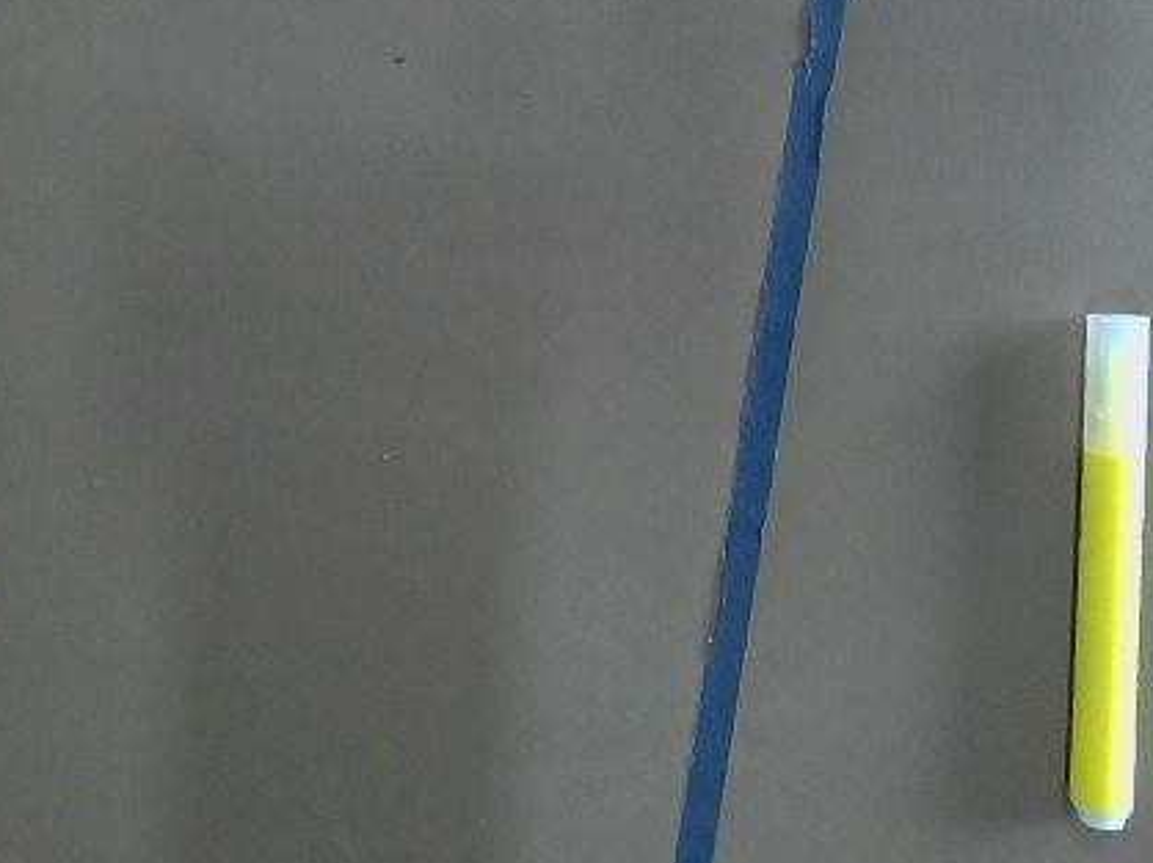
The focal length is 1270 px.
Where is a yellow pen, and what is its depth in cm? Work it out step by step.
Position in the image: (1110, 580)
Edges: (1098, 831), (1119, 316)
Size in pixels = sqrt((1119 - 1098)^2 + (831 - 316)^2) = 515 px
Actual size: about 13.5 cm
Distance = focal length * actual size / size in pixels = 1270 * 13.5 / 515 = 33.3 cm
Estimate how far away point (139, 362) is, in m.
0.344
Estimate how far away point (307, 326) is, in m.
0.342
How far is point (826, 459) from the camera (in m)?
0.340
